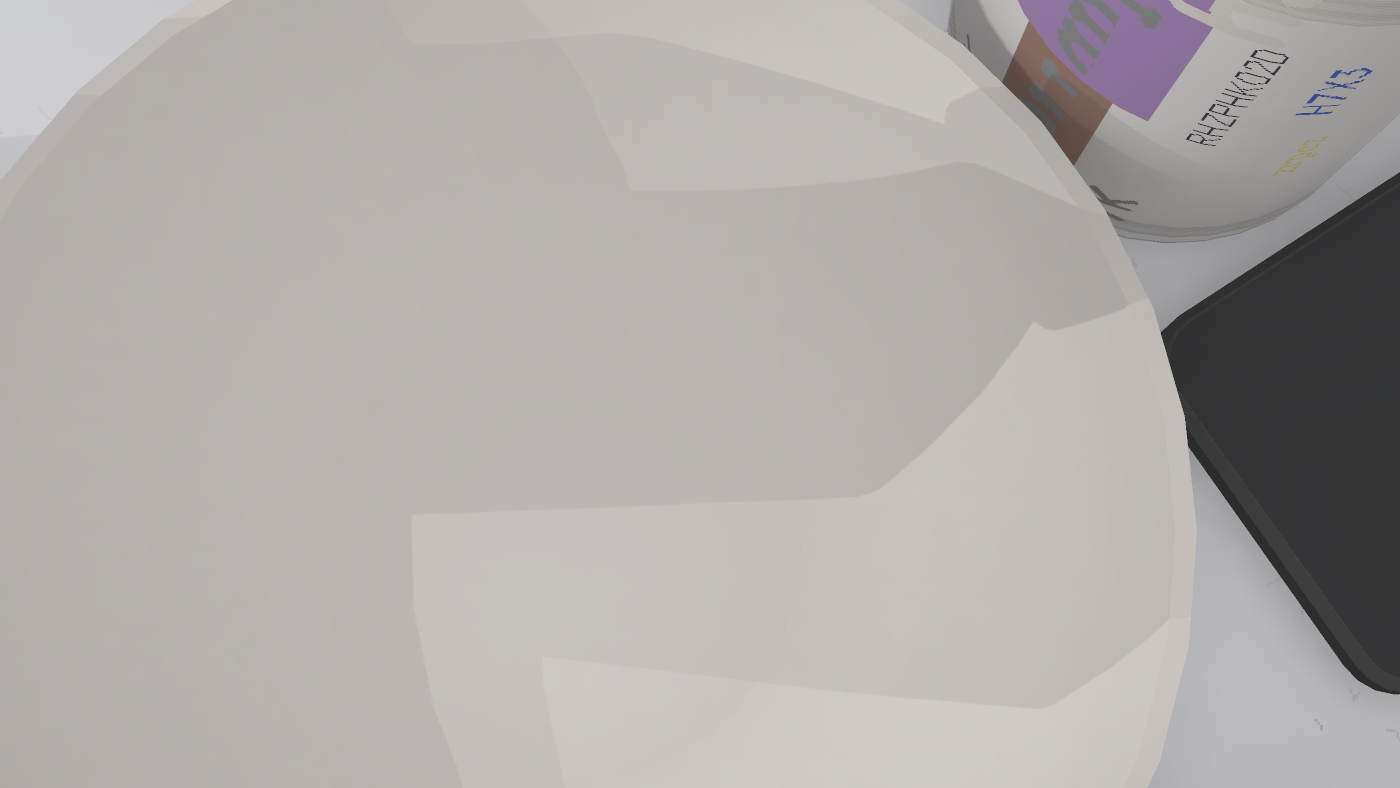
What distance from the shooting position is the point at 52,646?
10.62 inches

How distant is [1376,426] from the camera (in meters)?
0.291

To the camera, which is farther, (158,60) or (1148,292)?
(1148,292)

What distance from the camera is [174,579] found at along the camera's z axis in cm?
28.5

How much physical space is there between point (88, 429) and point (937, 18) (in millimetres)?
158

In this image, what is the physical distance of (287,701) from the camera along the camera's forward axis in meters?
0.287

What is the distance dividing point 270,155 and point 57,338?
4.3 cm

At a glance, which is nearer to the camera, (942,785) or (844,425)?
(942,785)

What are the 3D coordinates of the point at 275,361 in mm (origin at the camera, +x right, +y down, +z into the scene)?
(-70, -5, 295)

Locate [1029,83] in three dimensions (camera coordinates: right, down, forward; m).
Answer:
(0.050, -0.047, 0.270)

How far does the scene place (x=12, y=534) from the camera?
26.9cm

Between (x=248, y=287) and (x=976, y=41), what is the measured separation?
12.3 centimetres

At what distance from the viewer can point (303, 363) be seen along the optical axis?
0.974ft

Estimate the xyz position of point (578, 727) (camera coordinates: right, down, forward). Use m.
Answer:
(-0.019, 0.053, 0.287)

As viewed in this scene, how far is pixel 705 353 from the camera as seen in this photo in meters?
0.298

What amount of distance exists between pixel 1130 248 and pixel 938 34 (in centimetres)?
6.1

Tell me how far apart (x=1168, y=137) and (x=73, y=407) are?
0.169 metres

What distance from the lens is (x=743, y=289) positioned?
299 millimetres

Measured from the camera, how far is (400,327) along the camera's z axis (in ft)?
0.981

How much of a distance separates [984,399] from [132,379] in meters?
0.134
